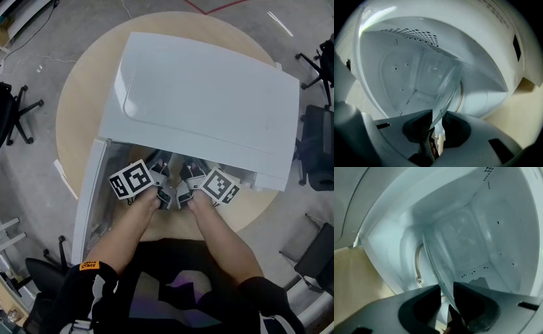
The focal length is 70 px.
<question>Between the spot at (485,269) and the spot at (381,227), what's closest to the camera?</question>
<answer>the spot at (381,227)</answer>
<question>Between the spot at (472,280) and the spot at (471,261), what's closest to the camera?</question>
<answer>the spot at (472,280)</answer>
<question>Between the spot at (496,245) and the spot at (463,230), what's closest to the camera?</question>
<answer>the spot at (496,245)</answer>
<question>Tell me how far into the scene the turntable plate near (457,238) sits, measured from the camera.</question>
<answer>about 0.308 m</answer>
<question>Estimate how far from the lens the spot at (452,227) is.</question>
<answer>about 0.294 m</answer>
<question>Not the pixel distance, the real one: how far is the spot at (496,245) from the turntable plate near (457,238)?</question>
<answer>about 0.156 m</answer>
